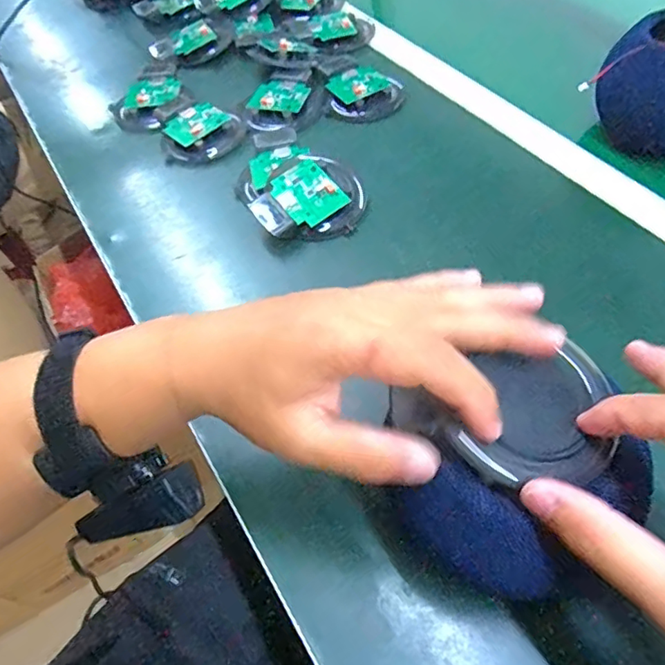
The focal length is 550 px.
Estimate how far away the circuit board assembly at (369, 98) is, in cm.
61.7
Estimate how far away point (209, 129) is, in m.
0.586
